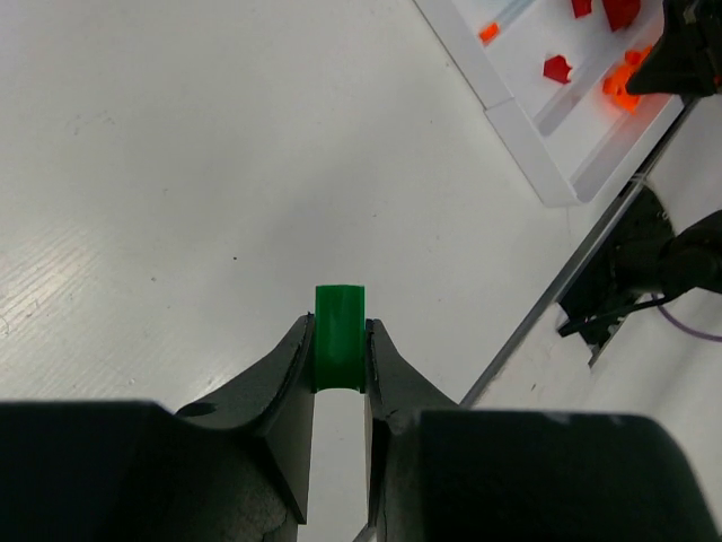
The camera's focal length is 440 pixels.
Operator: What distance is the point at [720, 340] from the camera at? Use m. No need to be exact. Tell me briefly.
Robot: It's 0.63 m away.
Operator: Camera-to-point at [369, 46] range? Use m. No need to be exact. Tell me briefly.
Robot: 0.38 m or so.
Operator: Is the point at [561, 25] further away from the camera than the point at [124, 265]?
Robot: yes
